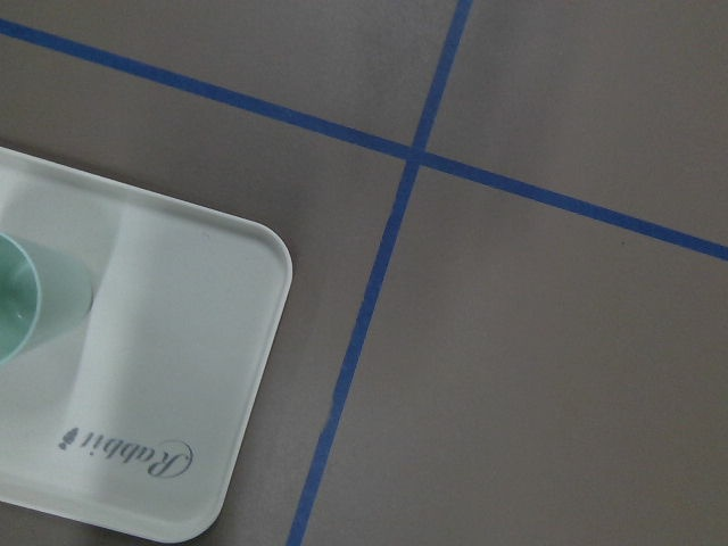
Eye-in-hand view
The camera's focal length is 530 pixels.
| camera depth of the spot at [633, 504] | 378 millimetres |
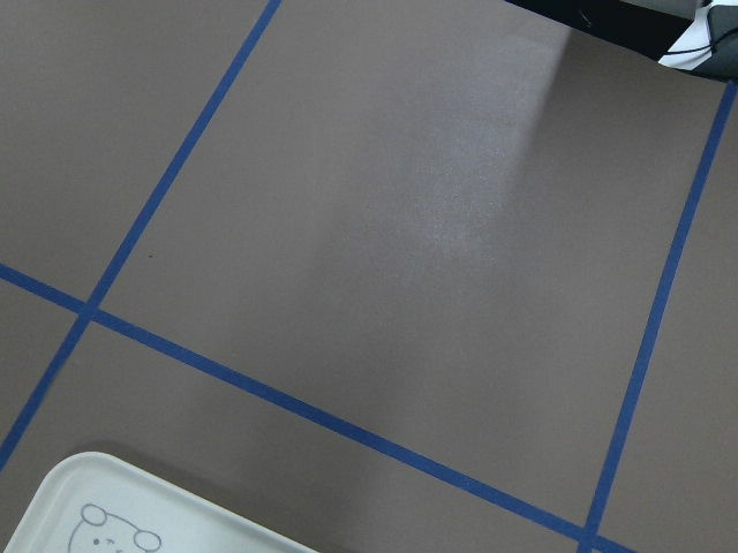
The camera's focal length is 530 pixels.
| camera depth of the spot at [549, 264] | 426 millimetres |
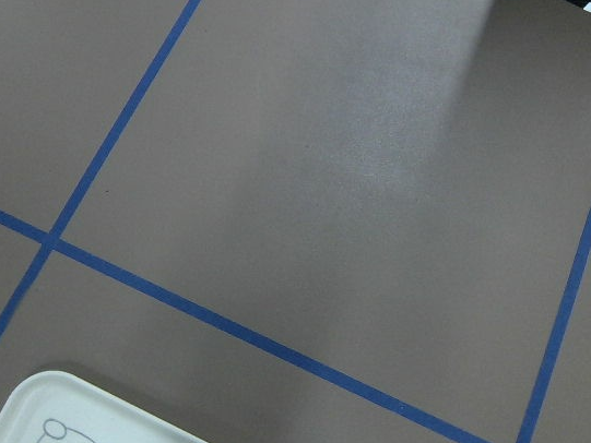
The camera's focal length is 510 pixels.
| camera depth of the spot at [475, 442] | 391 millimetres |
